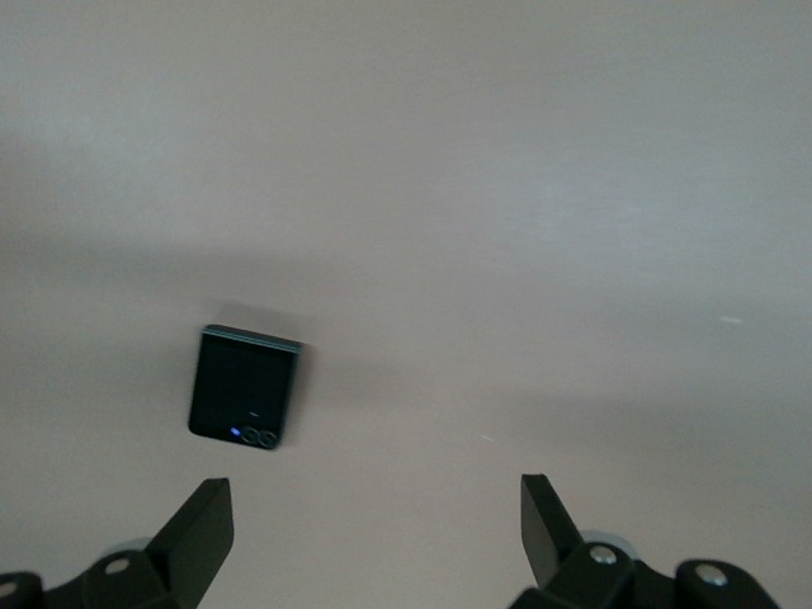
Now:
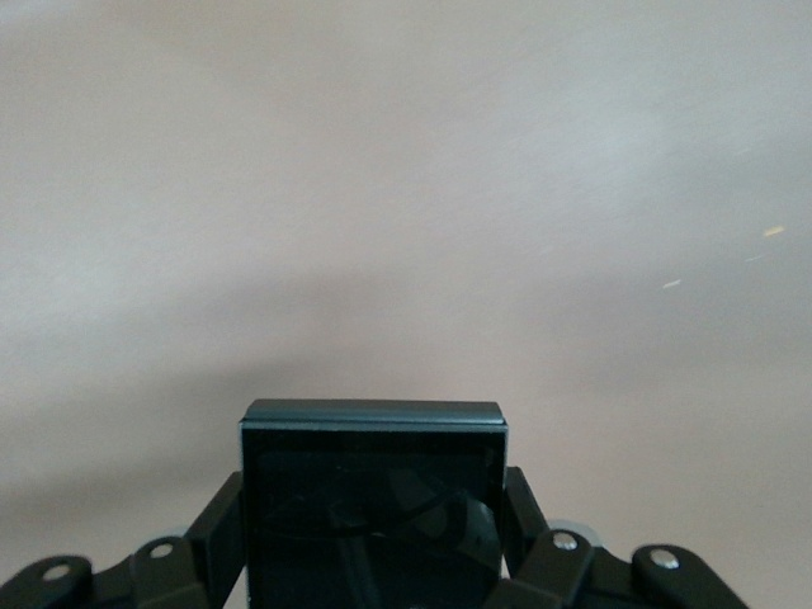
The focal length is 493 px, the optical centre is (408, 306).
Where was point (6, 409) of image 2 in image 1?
[33, 211]
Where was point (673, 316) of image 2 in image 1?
[718, 349]
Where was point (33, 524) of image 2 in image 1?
[14, 341]
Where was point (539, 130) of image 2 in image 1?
[664, 129]
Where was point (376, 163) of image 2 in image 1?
[503, 101]
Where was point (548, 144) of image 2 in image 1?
[667, 145]
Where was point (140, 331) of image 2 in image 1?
[205, 181]
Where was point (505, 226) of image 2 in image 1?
[600, 208]
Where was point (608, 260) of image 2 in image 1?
[680, 275]
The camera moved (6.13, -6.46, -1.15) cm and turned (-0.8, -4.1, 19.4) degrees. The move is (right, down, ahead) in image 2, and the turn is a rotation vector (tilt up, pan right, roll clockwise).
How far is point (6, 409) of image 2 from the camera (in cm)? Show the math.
In image 1: (33, 211)
Lens distortion: small
Without the rotation = (33, 211) rotated by (0.8, 4.1, -19.4) degrees = (74, 327)
Shift in y = 327 - 409 = -82 px
Pixels from centre = 327 - 306 = 21 px
Depth = (focal length * move down - pixels from centre * move ahead) / shift = (493 * (-6.46) - 21 * (-1.15)) / (-82) = (-3184.78 - (-24.15)) / (-82) = -3160.63 / (-82) = 38.5 cm
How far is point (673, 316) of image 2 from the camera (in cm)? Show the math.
In image 1: (718, 349)
Lens distortion: small
Without the rotation = (718, 349) rotated by (0.8, 4.1, -19.4) degrees = (764, 227)
Shift in x = 764 - 673 = 91 px
Pixels from centre = 764 - 408 = 356 px
Depth = (focal length * move right - pixels from centre * move ahead) / shift = (493 * 6.13 - 356 * (-1.15)) / 91 = (3022.09 - (-409.4)) / 91 = 3431.49 / 91 = 37.7 cm
